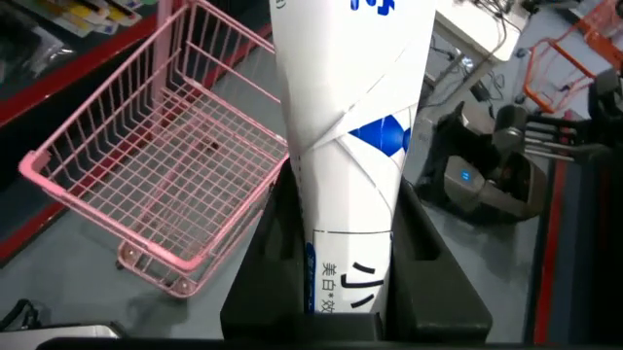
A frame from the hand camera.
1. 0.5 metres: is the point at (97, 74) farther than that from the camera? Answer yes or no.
yes
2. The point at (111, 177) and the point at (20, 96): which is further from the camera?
It's the point at (111, 177).
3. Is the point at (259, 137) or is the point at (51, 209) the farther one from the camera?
My answer is the point at (259, 137).
